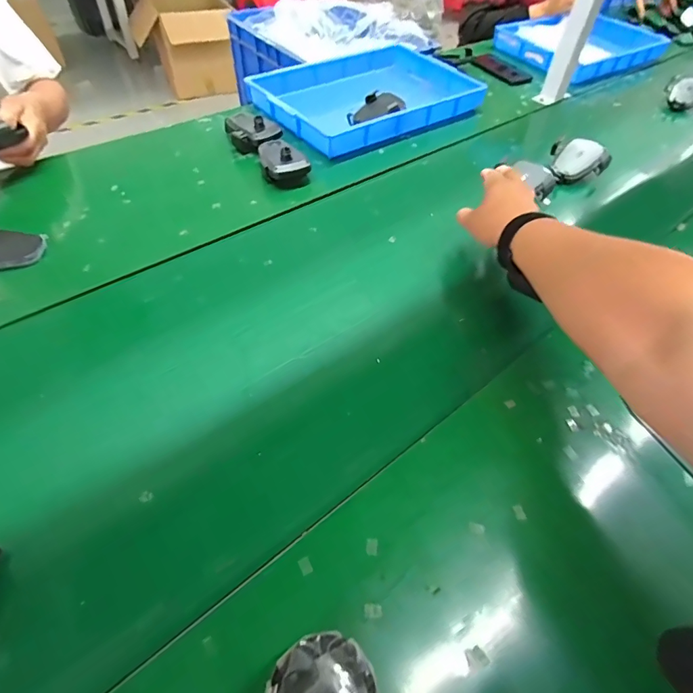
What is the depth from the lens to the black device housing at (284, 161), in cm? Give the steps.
Edge pixels: (260, 163), (310, 163)
Real span parallel to the image plane ≈ 8.3 cm
Span in pixels = 310 - 260 = 50 px
Focal length ≈ 420 px
Depth = focal length · real span / span in pixels = 420 · 8.3 / 50 = 69.7 cm
